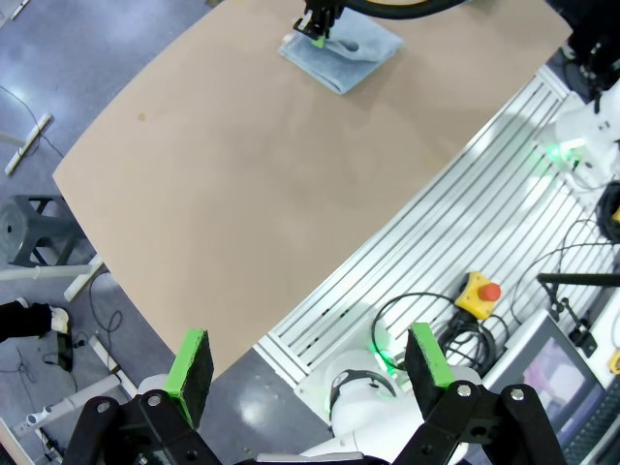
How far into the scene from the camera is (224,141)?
0.633 meters

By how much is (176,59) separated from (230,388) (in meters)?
1.366

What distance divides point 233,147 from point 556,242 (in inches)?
30.33

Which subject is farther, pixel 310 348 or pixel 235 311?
pixel 310 348

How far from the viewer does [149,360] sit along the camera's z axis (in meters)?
1.524

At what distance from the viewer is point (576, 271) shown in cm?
70.3

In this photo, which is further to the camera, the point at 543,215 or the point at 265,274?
the point at 543,215

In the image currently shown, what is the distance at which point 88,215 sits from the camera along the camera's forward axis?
0.647 m

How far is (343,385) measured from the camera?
0.576 metres

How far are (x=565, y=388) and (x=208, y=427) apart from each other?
150.3 centimetres

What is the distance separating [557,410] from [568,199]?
20.83 inches

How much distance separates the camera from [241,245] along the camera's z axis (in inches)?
24.45

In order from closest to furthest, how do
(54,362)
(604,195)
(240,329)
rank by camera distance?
(240,329)
(604,195)
(54,362)

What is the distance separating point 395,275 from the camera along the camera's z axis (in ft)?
2.408

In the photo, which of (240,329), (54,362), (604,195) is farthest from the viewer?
(54,362)

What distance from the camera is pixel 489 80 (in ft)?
1.980

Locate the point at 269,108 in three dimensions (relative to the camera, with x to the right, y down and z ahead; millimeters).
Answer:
(-74, -245, 630)

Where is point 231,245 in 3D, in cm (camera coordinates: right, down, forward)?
(-14.0, 1.2, 62.2)

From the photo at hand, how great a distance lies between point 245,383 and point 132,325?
0.623 metres

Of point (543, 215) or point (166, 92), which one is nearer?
point (166, 92)

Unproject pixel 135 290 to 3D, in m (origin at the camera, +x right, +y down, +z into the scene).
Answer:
(-0.343, 0.101, 0.631)

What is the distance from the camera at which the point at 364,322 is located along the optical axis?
73.4 centimetres

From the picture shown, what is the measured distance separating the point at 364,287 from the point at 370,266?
4.5 cm
